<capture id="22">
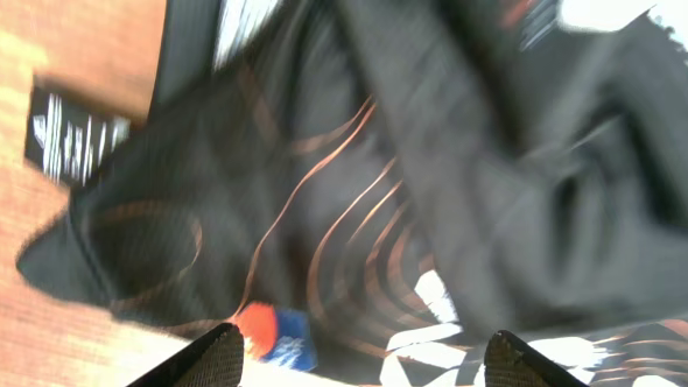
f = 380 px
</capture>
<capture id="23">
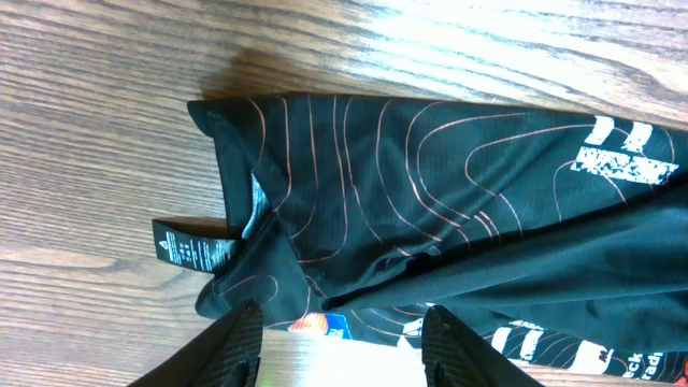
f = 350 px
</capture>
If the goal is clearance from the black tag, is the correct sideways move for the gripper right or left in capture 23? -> right
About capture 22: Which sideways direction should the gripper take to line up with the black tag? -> left
